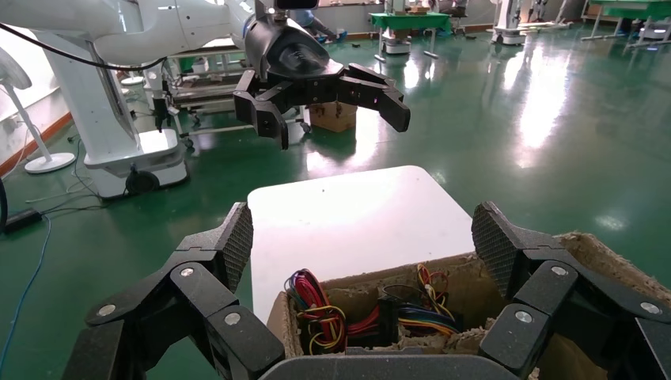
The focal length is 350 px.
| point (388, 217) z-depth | 91.2 centimeters. |
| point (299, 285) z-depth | 36.0 centimeters. |
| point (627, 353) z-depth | 8.4 centimeters. |
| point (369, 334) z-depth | 37.7 centimeters. |
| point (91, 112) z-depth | 189.7 centimeters. |
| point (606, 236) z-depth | 172.6 centimeters. |
